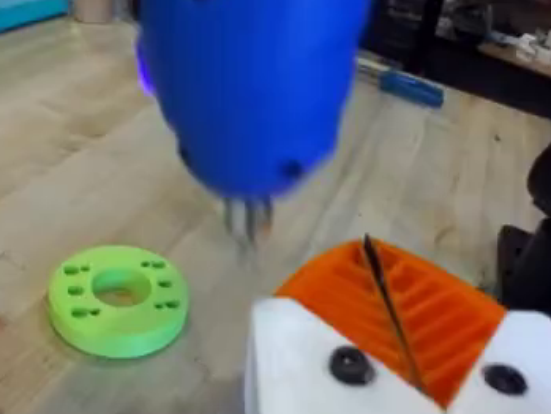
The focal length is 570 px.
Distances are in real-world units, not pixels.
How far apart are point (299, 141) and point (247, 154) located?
0.011 meters

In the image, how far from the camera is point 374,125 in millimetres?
615

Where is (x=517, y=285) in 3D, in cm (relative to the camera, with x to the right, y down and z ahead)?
(16.4, 5.4, 40.6)

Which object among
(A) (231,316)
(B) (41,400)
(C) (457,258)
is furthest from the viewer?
(C) (457,258)

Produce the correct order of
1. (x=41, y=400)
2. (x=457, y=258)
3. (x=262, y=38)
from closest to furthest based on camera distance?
(x=262, y=38) < (x=41, y=400) < (x=457, y=258)

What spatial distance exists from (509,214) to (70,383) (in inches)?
16.02

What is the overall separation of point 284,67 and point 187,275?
267 mm

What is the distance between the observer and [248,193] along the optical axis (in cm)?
12.5

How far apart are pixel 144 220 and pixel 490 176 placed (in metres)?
0.357

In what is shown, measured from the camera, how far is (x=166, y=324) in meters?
0.299

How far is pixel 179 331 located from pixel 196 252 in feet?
0.255

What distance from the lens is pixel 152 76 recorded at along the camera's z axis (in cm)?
11.6

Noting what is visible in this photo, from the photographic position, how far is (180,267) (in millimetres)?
362

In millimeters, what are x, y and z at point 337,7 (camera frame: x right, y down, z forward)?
(11, -36, 107)

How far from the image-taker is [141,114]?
0.516 meters

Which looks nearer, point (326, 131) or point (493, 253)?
point (326, 131)

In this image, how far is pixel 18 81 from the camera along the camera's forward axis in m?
0.512

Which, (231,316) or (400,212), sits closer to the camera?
(231,316)

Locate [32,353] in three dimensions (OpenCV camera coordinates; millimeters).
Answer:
(-125, 75, 285)

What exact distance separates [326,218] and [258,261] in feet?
0.274

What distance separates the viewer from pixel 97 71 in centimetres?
56.4

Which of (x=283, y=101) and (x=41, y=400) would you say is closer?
(x=283, y=101)

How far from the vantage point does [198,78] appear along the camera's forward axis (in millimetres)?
107
